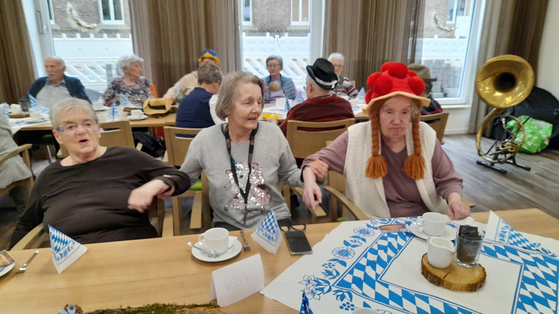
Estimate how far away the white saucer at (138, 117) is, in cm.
335.7
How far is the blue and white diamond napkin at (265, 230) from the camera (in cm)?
124.1
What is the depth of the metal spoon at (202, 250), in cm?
119.4
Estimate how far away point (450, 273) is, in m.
1.07
